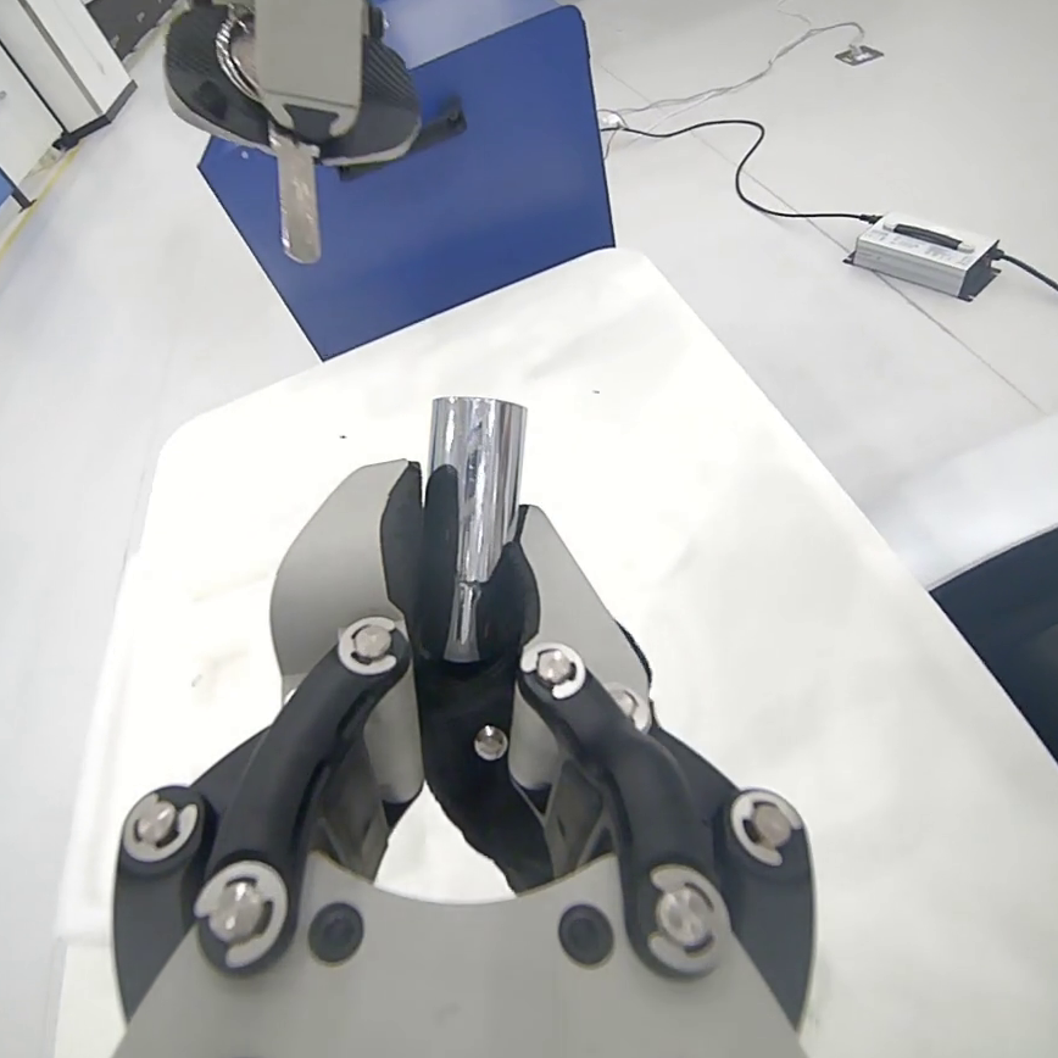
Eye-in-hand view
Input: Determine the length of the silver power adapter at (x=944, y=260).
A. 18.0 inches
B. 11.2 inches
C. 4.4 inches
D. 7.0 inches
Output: B
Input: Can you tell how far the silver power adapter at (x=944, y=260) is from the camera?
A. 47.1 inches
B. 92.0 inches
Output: A
